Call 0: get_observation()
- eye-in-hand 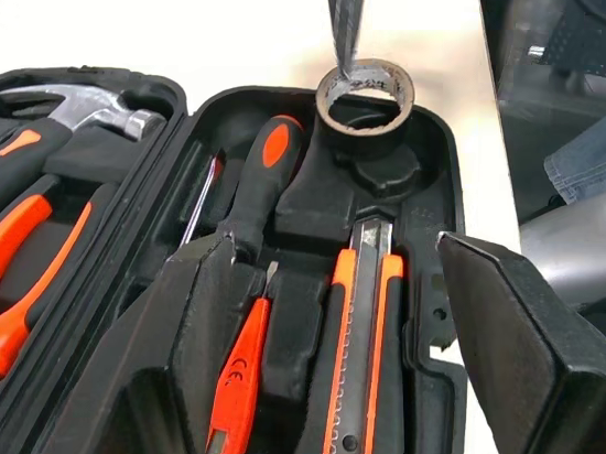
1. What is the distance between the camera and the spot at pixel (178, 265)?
7.8 cm
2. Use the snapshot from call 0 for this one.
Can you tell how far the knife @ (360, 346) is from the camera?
16.8 cm
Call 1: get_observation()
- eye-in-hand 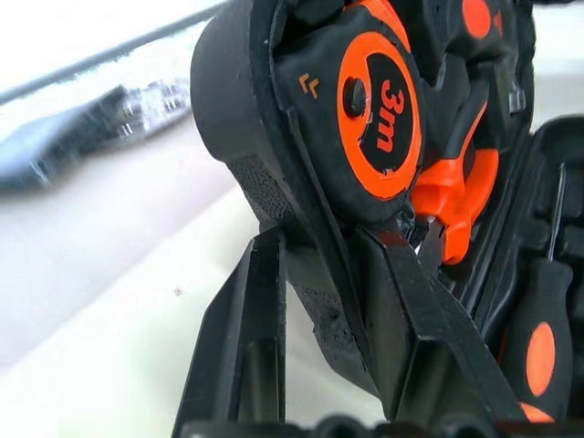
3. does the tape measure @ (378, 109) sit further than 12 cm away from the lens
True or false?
false
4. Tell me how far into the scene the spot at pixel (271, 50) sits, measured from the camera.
7.3 cm
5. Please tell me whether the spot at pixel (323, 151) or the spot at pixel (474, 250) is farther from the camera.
the spot at pixel (474, 250)
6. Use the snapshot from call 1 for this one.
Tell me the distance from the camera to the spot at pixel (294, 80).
7.6 cm
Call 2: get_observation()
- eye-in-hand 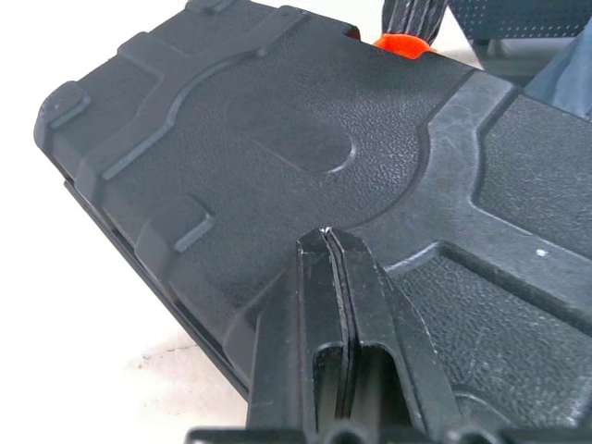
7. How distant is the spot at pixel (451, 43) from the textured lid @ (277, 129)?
13.4 cm
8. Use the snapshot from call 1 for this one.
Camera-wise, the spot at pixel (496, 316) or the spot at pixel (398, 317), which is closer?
the spot at pixel (398, 317)
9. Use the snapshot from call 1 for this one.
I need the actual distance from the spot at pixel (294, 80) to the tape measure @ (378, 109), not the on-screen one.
3.0 cm
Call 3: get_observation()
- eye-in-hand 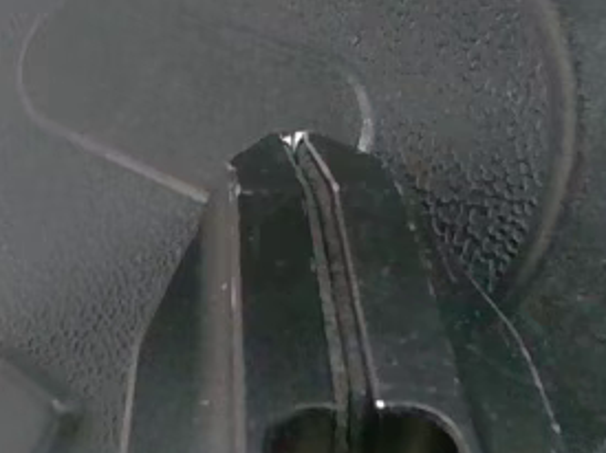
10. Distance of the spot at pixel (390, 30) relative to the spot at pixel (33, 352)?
6.6 cm
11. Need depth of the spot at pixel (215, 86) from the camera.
11.8 cm
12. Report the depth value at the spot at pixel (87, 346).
11.9 cm
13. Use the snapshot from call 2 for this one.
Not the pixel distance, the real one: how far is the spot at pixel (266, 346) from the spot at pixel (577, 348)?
8.3 cm
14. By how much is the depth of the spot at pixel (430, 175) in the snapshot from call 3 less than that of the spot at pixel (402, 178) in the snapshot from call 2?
2.4 cm
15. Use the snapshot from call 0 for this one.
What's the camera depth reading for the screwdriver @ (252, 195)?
21.0 cm
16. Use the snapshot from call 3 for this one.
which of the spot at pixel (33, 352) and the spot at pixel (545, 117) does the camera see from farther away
the spot at pixel (33, 352)
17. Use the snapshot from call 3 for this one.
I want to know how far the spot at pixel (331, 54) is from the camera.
11.3 cm
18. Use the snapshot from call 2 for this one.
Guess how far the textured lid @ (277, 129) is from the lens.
15.3 cm
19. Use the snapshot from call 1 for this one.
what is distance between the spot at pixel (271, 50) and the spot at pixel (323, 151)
2.3 cm
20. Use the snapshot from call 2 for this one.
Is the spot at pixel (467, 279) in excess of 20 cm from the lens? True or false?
false
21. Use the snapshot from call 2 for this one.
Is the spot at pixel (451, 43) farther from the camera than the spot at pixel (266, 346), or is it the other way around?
the spot at pixel (451, 43)
